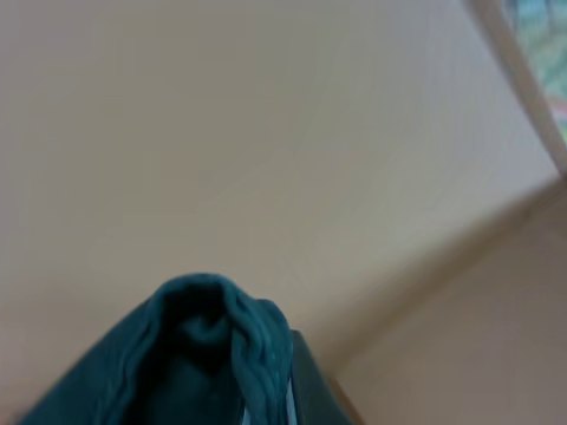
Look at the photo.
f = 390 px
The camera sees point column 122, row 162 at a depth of 34.5 centimetres.
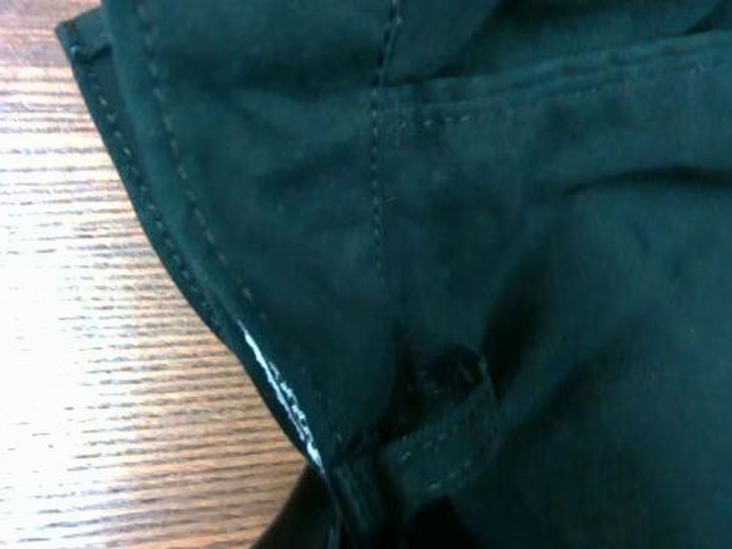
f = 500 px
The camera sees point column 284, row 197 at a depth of 11.1 centimetres.
